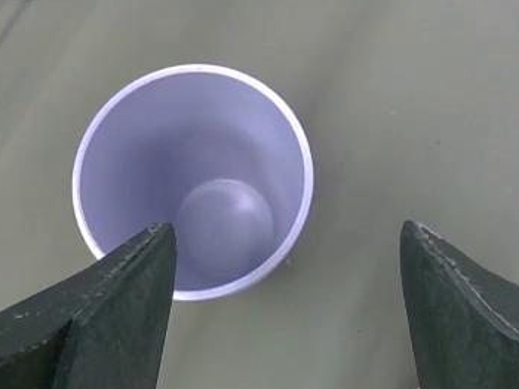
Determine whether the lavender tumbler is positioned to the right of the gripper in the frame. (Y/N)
N
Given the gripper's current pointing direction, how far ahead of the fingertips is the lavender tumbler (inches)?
Roughly 3.4 inches ahead of the tips.
